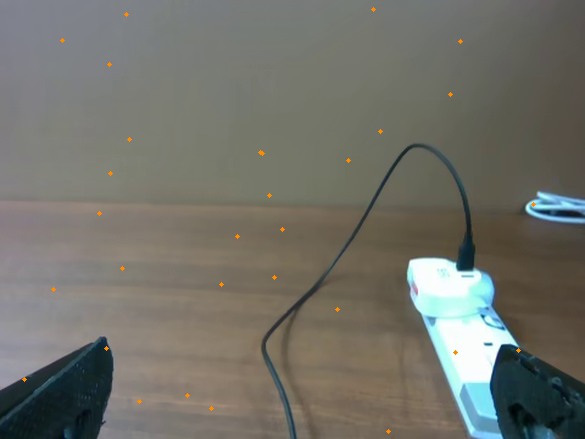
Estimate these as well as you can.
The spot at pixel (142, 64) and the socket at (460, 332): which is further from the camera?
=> spot at pixel (142, 64)
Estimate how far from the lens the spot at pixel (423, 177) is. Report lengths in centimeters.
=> 60.1
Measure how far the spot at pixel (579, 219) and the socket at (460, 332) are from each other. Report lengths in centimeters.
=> 37.4
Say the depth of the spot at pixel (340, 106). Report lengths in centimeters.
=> 56.5
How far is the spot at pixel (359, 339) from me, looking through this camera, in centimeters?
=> 36.3
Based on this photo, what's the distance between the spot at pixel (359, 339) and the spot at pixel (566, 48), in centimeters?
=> 47.1
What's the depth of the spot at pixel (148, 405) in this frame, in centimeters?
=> 30.3
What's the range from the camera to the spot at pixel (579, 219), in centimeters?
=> 56.4
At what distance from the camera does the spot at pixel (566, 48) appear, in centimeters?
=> 50.5
